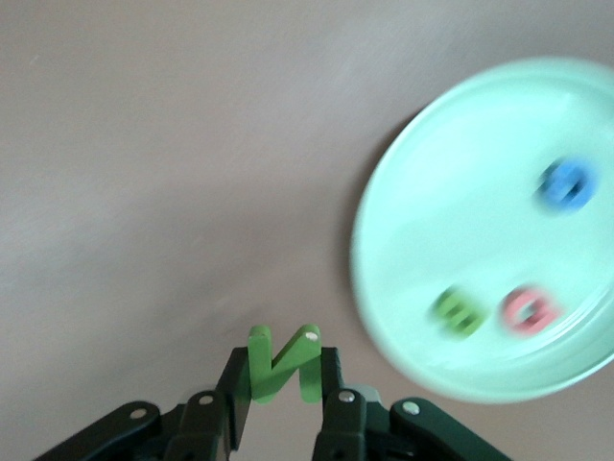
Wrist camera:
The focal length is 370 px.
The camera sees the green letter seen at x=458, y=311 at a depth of 9.3 in.
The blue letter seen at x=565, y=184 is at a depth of 8.8 in.
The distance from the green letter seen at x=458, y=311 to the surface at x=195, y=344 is 6.7 in.
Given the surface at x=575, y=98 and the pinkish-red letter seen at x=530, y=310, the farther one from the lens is the pinkish-red letter seen at x=530, y=310.
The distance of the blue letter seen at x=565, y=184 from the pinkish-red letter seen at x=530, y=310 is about 3.2 in.
